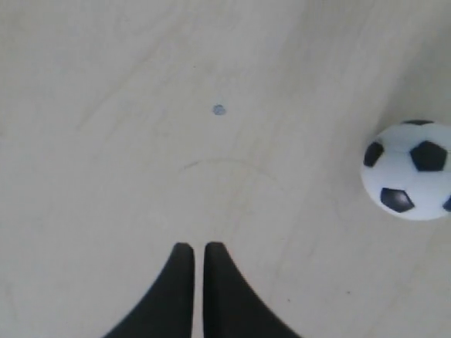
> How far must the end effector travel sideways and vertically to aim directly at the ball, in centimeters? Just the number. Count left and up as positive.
[-7, 3]
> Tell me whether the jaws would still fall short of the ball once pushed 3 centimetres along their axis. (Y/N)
N.
